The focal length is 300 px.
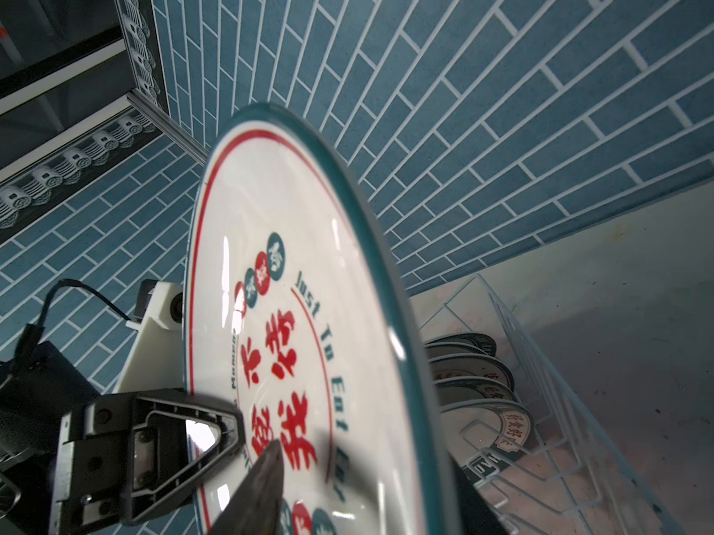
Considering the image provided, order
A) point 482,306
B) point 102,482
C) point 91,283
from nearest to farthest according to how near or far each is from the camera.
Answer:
1. point 102,482
2. point 482,306
3. point 91,283

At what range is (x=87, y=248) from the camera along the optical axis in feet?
2.36

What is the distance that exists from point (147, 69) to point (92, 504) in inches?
37.16

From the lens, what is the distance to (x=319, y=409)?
9.6 centimetres

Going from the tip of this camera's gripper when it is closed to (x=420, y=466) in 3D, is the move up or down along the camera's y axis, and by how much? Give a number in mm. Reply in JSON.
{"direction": "up", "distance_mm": 23}

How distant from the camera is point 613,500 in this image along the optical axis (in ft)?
0.73

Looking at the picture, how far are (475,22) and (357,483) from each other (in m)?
0.47

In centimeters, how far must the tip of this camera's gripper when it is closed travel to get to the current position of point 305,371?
2.8

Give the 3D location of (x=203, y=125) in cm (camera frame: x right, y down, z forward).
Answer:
(-42.0, -36.0, 82.8)

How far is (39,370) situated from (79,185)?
77.5cm

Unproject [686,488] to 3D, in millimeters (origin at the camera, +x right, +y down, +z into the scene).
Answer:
(226, 142, 206)

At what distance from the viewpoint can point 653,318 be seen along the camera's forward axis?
0.981 feet

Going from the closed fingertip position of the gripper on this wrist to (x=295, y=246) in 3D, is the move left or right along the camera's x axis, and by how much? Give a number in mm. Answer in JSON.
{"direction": "left", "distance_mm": 18}

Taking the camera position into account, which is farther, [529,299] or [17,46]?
[17,46]

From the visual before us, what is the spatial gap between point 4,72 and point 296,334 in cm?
262.3

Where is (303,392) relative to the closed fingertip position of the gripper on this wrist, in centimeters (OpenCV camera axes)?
(-1.6, -1.2, 1.4)

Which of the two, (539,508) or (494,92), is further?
(494,92)

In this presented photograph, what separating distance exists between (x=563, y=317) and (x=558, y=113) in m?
0.25

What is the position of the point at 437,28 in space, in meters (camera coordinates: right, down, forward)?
(0.104, -0.289, 0.406)

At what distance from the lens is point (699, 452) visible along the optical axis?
0.21m

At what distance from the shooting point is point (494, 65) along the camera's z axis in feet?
1.32

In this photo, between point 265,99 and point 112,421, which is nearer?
point 112,421

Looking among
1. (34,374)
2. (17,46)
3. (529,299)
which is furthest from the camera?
(17,46)

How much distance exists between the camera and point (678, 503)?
0.20 meters

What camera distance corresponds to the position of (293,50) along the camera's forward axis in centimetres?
53.2

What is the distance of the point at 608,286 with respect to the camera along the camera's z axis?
0.36 meters

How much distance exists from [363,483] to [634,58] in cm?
47.2
